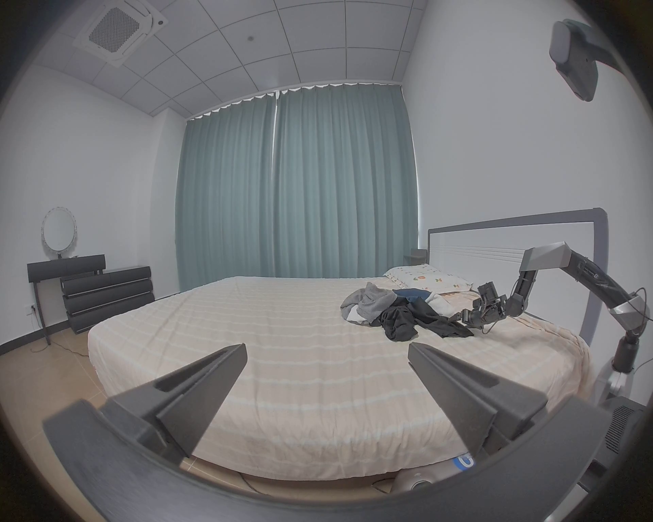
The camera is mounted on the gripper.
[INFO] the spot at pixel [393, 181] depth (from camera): 183.7 cm
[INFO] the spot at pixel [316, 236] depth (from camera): 196.9 cm
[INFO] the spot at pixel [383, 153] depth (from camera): 180.8 cm
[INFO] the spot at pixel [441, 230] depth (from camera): 130.1 cm
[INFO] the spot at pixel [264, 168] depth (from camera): 194.6 cm
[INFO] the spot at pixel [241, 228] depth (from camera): 204.8 cm
